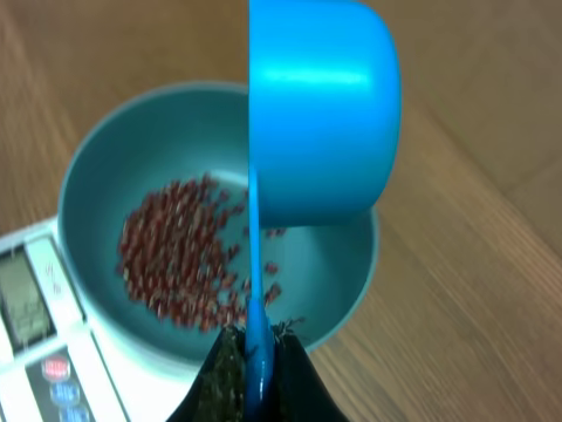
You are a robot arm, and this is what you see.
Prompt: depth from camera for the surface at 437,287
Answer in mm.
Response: 340

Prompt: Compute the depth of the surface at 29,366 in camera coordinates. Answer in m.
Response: 0.210

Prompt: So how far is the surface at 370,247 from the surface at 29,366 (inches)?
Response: 8.0

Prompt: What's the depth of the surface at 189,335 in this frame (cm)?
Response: 22.1

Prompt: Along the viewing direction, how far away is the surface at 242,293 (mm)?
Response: 243

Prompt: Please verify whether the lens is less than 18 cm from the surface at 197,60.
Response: no

